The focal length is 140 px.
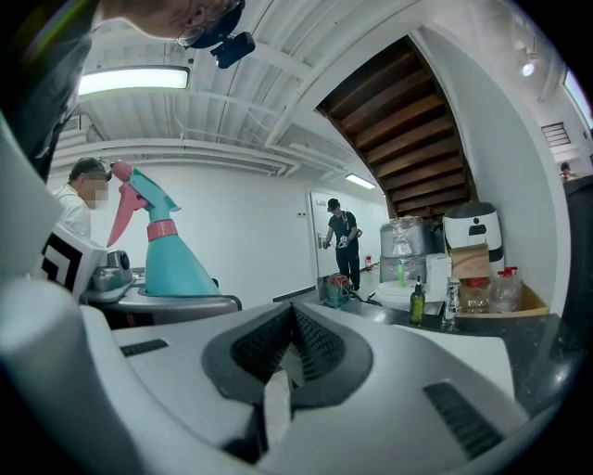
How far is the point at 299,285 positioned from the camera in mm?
2434

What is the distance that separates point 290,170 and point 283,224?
957 mm

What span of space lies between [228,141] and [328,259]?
281.1 centimetres

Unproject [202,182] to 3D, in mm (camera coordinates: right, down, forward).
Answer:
(-1354, -757, 1774)

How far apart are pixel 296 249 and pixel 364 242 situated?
2252mm

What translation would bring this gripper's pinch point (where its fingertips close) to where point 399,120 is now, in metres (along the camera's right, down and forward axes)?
(1.125, -1.264, 0.924)

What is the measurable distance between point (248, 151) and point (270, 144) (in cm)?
30.7

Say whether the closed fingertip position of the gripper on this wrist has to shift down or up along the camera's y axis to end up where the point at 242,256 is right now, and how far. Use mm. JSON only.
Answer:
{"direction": "down", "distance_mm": 281}

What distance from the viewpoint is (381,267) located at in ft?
4.837

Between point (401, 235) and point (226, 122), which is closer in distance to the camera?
point (401, 235)

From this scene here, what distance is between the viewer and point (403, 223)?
129.5 centimetres

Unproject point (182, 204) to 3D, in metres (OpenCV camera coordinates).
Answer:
(-1.547, -0.402, 1.601)

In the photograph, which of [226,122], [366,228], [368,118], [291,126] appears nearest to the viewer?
[368,118]

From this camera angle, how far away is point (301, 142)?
2.046m

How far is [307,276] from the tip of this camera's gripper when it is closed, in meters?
2.560

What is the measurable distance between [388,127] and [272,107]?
1369 millimetres

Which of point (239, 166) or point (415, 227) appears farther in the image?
point (239, 166)

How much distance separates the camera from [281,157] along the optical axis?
1.965 m

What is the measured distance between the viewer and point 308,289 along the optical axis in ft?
8.246

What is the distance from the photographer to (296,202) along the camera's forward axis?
2639mm

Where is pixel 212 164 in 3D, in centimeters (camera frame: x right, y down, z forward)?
(-127.7, -107.7, 187.1)

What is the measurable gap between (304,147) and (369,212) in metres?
3.203

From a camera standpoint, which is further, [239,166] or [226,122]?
[239,166]

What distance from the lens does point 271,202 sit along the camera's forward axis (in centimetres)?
235.2

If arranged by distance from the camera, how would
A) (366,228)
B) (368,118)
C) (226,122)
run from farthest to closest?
(366,228) > (226,122) > (368,118)

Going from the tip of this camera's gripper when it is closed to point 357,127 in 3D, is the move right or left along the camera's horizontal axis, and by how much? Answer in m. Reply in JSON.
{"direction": "right", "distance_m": 0.760}

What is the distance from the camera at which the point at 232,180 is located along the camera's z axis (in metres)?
2.022
